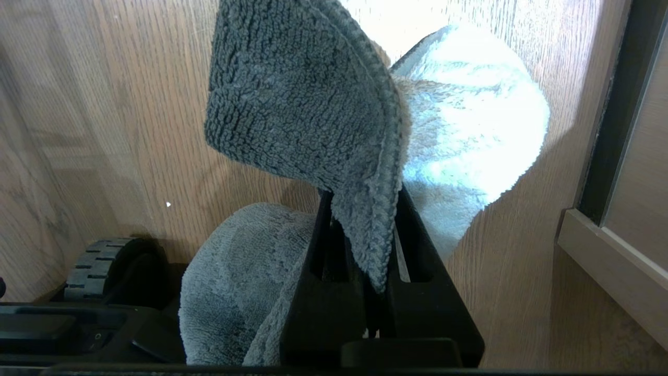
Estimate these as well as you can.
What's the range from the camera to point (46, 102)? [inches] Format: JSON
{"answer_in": 17}

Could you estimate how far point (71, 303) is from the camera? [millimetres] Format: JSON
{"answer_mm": 390}

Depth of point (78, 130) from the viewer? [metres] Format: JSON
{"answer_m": 0.46}

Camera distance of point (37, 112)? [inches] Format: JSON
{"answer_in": 18}

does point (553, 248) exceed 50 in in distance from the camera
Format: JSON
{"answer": false}

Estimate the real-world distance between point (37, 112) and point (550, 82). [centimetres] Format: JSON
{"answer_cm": 67}

